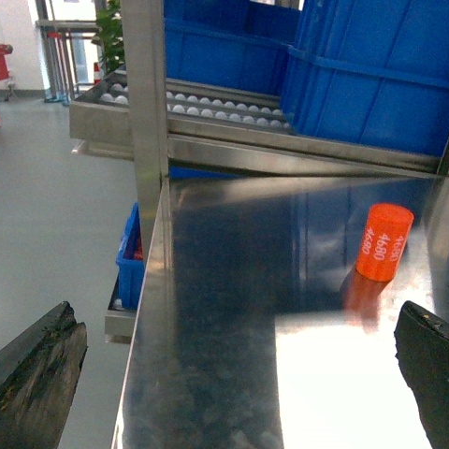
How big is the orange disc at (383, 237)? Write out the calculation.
Actual size ~ 9.1 cm
Endpoints: (370, 279), (394, 205)
Size in pixels = sqrt((394 - 370)**2 + (279 - 205)**2) = 78 px
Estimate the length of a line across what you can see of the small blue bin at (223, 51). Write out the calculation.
Actual size ~ 15.8 cm
Endpoints: (217, 85), (227, 32)
Size in pixels = sqrt((227 - 217)**2 + (85 - 32)**2) = 54 px
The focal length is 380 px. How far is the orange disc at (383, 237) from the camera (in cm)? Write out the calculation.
Depth = focal length * actual size / size in pixels = 380 * 9.1 / 78 = 44.3 cm
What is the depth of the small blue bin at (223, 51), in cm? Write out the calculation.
Depth = focal length * actual size / size in pixels = 380 * 15.8 / 54 = 111.2 cm
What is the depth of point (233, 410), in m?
0.30
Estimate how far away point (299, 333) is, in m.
0.38
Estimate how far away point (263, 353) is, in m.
0.35
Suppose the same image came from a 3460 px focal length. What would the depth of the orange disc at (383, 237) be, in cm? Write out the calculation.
Depth = focal length * actual size / size in pixels = 3460 * 9.1 / 78 = 403.7 cm
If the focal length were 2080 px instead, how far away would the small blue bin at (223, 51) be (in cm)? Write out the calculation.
Depth = focal length * actual size / size in pixels = 2080 * 15.8 / 54 = 608.6 cm
